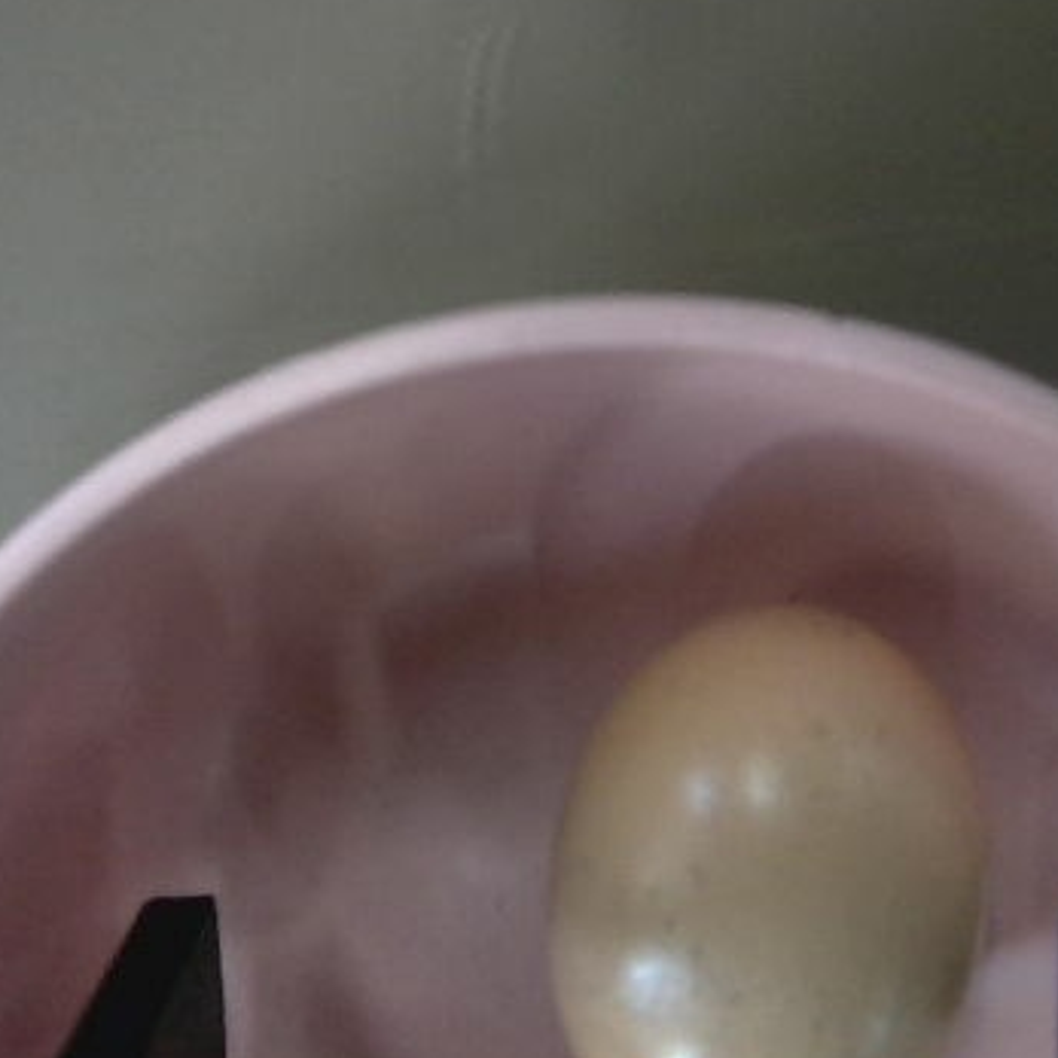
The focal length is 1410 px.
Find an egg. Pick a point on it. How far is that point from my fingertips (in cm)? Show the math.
Where the fingertips would meet: pixel (632, 928), depth ≈ 16.0 cm
Egg: pixel (769, 846), depth ≈ 12.9 cm
Forward = object depth - fingertip depth = 12.9 - 16.0 = -3.1 cm
Right of the fingertips ≈ 1.0 cm
Down from the fingertips ≈ -1.9 cm
Distance = sqrt(forward^2 + right^2 + down^2) = sqrt((-3.1)^2 + 1.0^2 + (-1.9)^2) = 3.8 cm
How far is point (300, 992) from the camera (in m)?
0.158
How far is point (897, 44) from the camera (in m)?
0.148
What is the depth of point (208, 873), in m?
0.151
